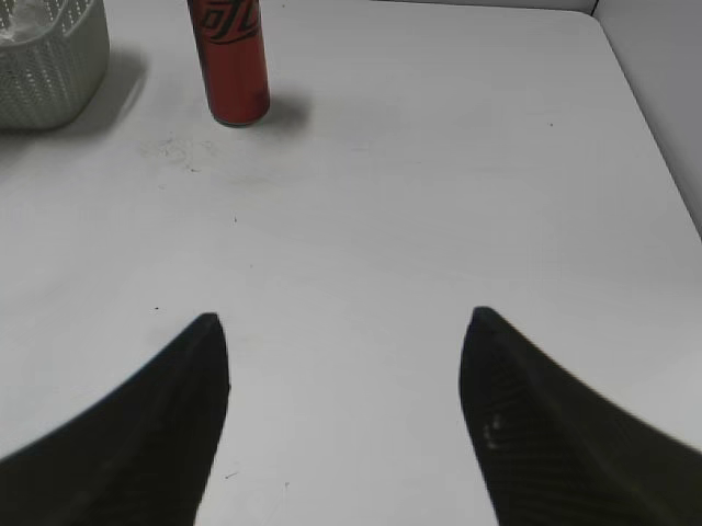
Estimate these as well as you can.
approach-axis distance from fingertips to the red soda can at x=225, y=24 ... 0.331 m.
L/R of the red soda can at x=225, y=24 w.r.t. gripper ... Left.
